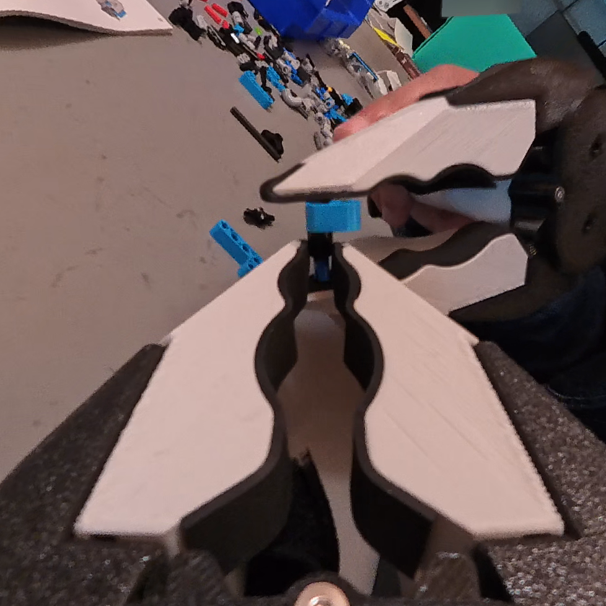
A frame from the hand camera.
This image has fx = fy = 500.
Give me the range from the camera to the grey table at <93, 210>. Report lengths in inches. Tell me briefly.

8.2 inches, roughly.

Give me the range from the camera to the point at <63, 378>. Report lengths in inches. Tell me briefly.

6.3 inches, roughly.

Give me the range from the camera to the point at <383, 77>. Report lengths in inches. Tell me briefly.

32.6 inches, roughly.

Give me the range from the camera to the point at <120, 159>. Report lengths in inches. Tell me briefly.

9.3 inches, roughly.

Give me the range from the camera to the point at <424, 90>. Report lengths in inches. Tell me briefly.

8.2 inches, roughly.

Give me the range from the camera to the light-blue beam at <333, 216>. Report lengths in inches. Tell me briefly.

5.5 inches, roughly.

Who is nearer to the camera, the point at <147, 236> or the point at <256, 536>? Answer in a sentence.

Pretty sure it's the point at <256, 536>.

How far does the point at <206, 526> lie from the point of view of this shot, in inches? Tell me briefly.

Somewhere near 2.6 inches.

